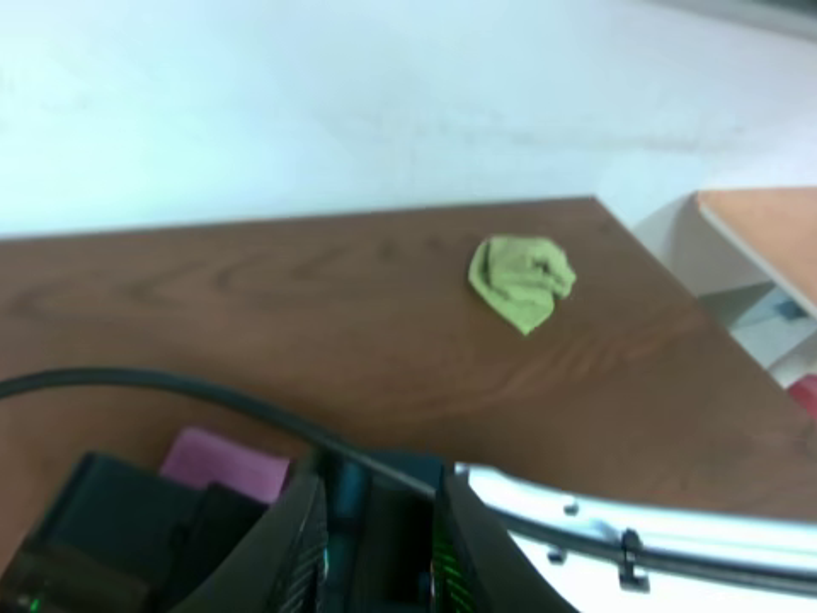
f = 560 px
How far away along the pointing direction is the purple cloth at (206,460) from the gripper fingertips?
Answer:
Roughly 307 mm.
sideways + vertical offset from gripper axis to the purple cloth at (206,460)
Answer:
Left 149 mm, then down 264 mm.
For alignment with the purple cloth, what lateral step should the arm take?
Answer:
Left 149 mm.
